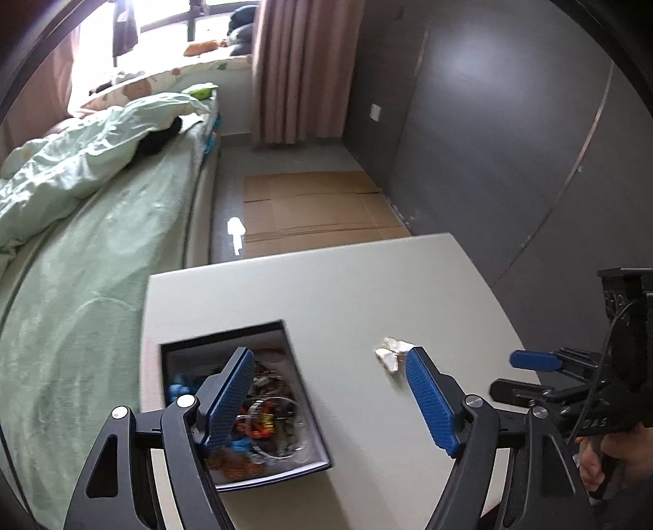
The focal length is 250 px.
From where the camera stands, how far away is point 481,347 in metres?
0.25

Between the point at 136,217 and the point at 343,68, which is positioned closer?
the point at 136,217

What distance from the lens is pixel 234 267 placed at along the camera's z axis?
278 millimetres

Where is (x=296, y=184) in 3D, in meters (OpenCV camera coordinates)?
(-0.159, -0.493, 1.172)

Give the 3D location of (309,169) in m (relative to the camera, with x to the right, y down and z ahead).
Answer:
(-0.100, -0.622, 1.275)

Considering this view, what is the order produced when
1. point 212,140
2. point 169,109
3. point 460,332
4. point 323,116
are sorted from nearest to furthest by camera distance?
point 460,332 < point 169,109 < point 212,140 < point 323,116

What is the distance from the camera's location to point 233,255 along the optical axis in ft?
2.82

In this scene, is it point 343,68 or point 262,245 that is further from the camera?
point 343,68

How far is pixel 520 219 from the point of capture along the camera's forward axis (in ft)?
1.65

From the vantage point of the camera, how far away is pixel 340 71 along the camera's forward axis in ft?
3.56

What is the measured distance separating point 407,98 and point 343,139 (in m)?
0.77

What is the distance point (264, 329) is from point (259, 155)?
145.8cm

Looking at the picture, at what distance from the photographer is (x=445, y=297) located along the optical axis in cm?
28.7

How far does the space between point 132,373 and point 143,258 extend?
167mm

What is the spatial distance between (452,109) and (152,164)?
899mm

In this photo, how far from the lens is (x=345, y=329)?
0.25m

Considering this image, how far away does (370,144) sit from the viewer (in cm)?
120.4

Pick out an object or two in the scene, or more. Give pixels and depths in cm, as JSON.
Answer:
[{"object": "dark grey wall", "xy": [510, 143], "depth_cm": 46.0}, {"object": "black box", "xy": [305, 403], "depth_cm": 15.7}, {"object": "white table", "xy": [351, 294], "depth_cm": 27.5}]
